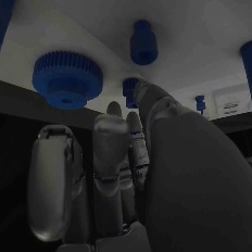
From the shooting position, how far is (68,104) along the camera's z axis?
134mm

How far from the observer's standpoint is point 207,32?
2.61 inches

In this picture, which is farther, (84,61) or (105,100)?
(105,100)

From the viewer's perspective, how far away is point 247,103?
18.3 cm

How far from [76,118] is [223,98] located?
0.229 meters

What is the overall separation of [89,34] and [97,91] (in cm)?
5.0

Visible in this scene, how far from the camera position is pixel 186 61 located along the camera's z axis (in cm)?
9.3

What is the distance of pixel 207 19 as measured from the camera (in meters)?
0.059

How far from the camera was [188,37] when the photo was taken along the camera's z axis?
73 mm

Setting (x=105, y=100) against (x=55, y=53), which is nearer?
(x=55, y=53)

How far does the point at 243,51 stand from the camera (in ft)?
0.223

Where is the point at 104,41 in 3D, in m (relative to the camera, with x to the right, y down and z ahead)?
(-0.014, -0.038, 0.079)

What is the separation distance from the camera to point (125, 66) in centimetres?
12.2

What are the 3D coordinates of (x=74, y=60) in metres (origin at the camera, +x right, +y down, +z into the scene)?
(-0.039, -0.038, 0.103)

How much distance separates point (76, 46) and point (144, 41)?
0.058 metres

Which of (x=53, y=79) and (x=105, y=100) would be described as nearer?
(x=53, y=79)
